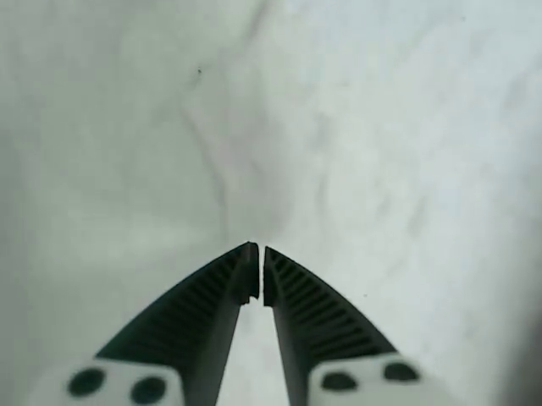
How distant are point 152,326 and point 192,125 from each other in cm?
6.4

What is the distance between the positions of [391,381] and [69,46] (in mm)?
127

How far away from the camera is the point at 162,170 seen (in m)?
0.126

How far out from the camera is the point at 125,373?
0.073m

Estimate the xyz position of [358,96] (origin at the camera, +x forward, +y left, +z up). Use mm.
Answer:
(121, -25, 34)

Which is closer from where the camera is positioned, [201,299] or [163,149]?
[201,299]

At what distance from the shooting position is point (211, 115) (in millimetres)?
122

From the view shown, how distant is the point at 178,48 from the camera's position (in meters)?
0.118

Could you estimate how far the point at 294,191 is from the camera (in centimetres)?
12.8

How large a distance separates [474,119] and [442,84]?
1.6 centimetres

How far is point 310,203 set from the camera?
5.08 inches

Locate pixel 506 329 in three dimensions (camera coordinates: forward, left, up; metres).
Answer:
(0.140, -0.083, -0.046)

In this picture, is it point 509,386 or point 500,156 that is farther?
point 509,386

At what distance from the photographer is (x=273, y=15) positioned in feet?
0.380

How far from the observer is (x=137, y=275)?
0.441ft

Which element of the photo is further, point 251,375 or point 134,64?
point 251,375

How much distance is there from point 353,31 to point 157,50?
0.060 meters

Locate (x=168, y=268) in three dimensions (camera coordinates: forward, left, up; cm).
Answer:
(13.4, 3.9, -2.3)

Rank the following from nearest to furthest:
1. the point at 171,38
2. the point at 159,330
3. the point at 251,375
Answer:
the point at 159,330 < the point at 171,38 < the point at 251,375

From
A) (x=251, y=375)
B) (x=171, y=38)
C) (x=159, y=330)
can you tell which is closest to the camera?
(x=159, y=330)

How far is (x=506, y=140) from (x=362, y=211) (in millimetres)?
51

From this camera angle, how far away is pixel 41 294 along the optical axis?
0.136 meters

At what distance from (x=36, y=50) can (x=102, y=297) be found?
84mm
